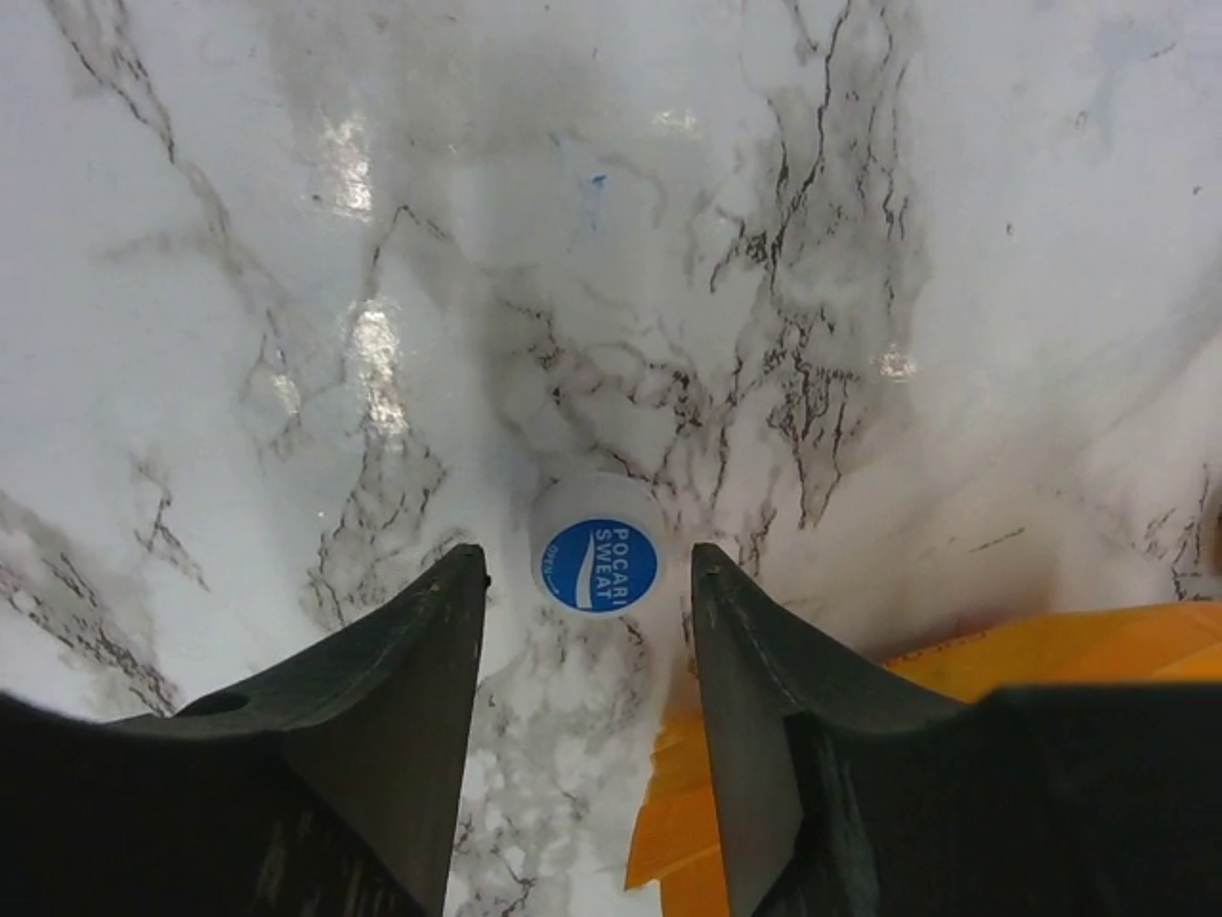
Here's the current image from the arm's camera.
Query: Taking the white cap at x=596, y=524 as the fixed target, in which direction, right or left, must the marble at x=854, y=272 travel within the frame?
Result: Left.
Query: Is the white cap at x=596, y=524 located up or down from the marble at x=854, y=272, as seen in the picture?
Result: Down.
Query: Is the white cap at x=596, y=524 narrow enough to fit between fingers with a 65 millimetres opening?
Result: Yep.
